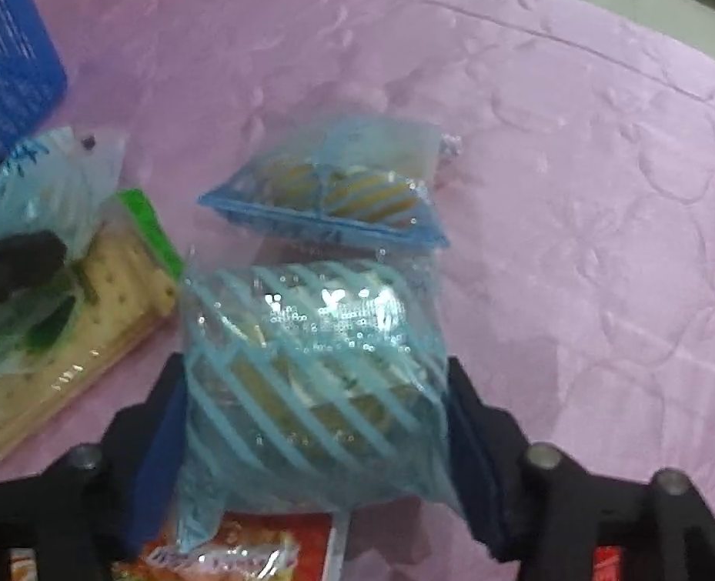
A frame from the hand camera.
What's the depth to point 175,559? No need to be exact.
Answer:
Approximately 11 centimetres.
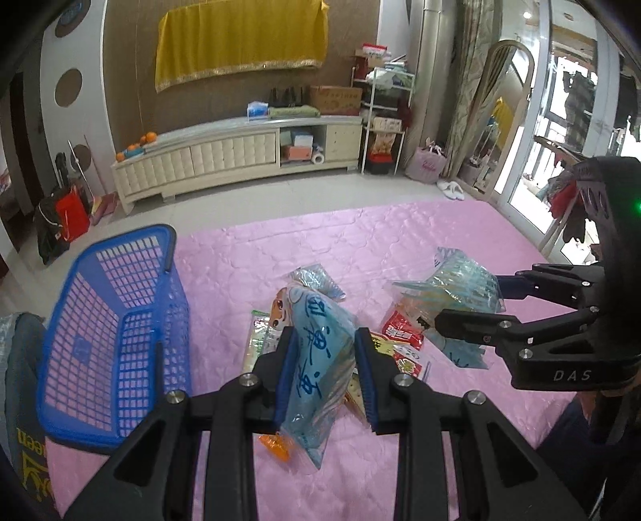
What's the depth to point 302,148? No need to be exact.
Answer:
Approximately 147 centimetres.
